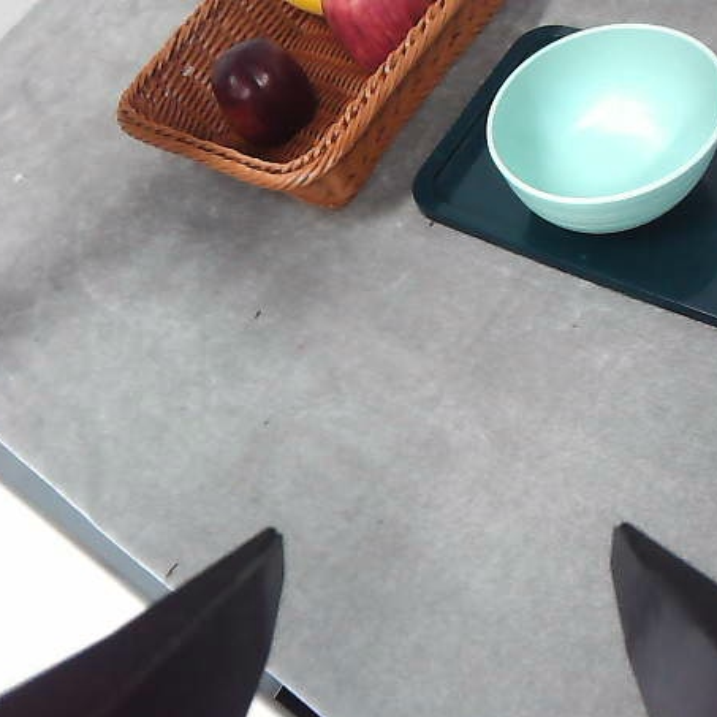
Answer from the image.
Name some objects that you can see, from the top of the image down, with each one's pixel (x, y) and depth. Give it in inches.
- red apple: [258, 87], 18.1 in
- brown wicker basket: [170, 105], 20.0 in

